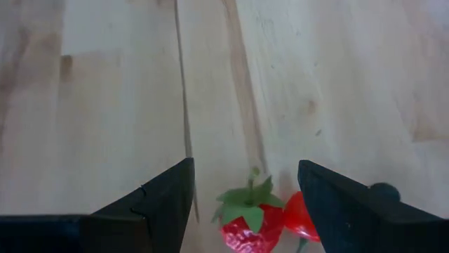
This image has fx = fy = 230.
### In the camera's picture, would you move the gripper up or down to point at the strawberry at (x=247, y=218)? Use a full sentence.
In this camera frame, the fingers aim at the strawberry at (x=247, y=218) once they move down.

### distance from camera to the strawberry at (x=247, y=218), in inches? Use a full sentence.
From the viewpoint of this photo, the strawberry at (x=247, y=218) is 3.7 inches away.

